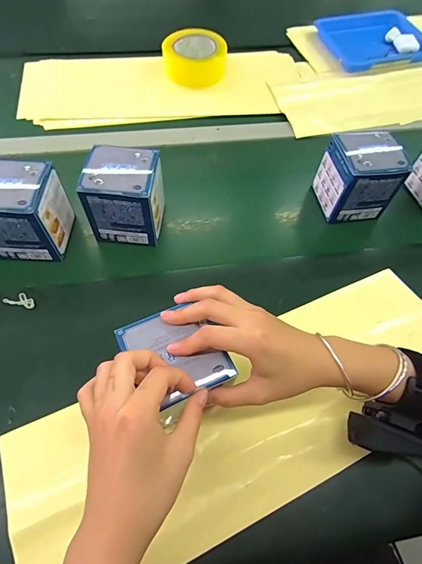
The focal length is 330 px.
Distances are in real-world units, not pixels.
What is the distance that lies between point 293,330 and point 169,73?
0.569m

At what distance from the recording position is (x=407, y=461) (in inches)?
12.88

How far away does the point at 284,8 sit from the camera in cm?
112.8

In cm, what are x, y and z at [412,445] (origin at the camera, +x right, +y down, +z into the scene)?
(18.6, 15.0, 30.8)

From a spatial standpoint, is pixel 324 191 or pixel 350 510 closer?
pixel 350 510

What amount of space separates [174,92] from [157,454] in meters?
0.648

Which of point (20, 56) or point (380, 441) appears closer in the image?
point (380, 441)

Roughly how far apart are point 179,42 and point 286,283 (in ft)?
1.716

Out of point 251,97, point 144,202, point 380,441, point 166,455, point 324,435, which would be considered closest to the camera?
point 166,455

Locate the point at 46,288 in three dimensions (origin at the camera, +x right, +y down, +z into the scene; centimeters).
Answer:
(-20.2, 0.8, 41.0)

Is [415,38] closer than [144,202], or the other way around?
[144,202]

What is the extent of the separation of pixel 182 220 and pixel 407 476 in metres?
0.474

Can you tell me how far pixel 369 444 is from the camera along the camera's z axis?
0.997 feet

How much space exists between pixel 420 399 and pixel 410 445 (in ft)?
0.183

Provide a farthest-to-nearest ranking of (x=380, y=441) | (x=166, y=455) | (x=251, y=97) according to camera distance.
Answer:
(x=251, y=97) > (x=380, y=441) > (x=166, y=455)

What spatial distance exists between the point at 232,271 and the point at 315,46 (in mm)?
593

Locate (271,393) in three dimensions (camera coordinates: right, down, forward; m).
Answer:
(0.048, 0.089, 0.269)

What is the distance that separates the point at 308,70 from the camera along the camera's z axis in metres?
0.680

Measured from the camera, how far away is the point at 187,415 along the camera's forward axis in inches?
9.57

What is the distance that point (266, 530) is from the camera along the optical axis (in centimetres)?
31.3

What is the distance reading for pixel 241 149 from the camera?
1.879 feet

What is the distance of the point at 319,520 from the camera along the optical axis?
0.311 m

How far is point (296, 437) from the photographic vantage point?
336 mm
